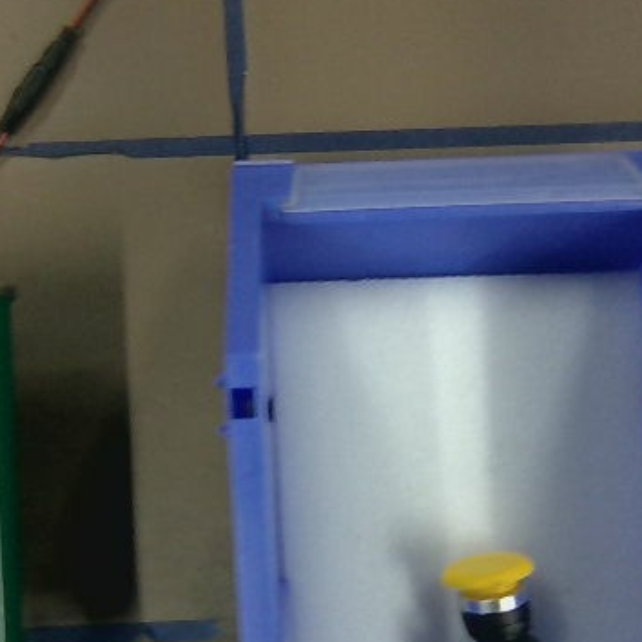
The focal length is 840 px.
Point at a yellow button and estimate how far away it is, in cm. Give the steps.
Pixel: (488, 575)
Edges: (443, 576), (528, 576)
Size in pixels = 528 - 443 = 85 px
Actual size ≈ 3.6 cm
Depth = focal length · actual size / size in pixels = 840 · 3.6 / 85 = 35.6 cm
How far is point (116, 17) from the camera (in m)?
0.423
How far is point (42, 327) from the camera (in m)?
0.417
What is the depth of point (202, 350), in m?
0.417
